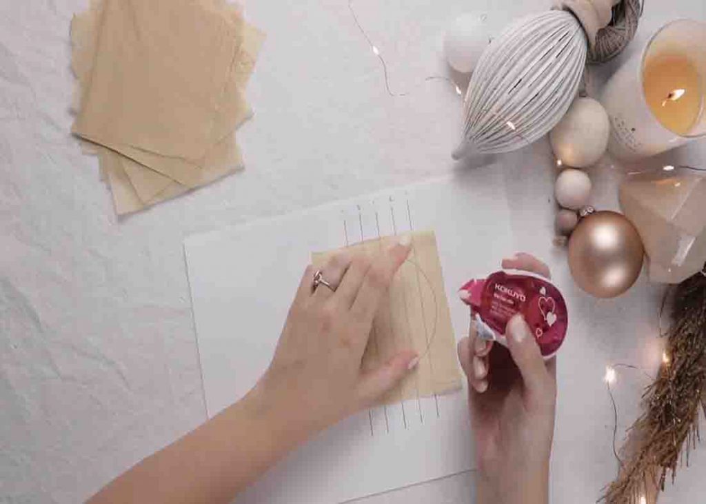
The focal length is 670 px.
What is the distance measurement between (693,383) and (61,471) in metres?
0.55

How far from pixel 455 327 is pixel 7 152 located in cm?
44

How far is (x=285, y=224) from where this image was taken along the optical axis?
0.60 meters

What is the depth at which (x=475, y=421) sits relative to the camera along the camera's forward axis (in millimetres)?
551

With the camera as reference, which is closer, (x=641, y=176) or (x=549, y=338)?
(x=549, y=338)

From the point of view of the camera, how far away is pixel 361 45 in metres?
0.61

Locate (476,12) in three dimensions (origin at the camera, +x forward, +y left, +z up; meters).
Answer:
(0.61, -0.11, 0.22)

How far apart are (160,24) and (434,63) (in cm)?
25

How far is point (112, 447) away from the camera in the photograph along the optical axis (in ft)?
1.95

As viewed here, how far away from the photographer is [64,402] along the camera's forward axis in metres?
0.60

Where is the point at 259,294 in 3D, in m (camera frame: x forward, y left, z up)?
(0.60, 0.08, -0.04)

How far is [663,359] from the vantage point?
57 centimetres

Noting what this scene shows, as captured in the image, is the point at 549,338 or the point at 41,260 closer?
the point at 549,338

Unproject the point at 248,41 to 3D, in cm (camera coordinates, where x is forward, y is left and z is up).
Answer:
(61, 10, 19)

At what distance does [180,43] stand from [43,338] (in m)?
0.30

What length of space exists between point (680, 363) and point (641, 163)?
18cm

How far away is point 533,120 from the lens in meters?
0.52

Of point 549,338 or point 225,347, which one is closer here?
point 549,338

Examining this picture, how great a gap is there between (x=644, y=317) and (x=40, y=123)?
1.88 feet

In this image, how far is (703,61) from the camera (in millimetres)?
534

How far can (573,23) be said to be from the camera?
521mm
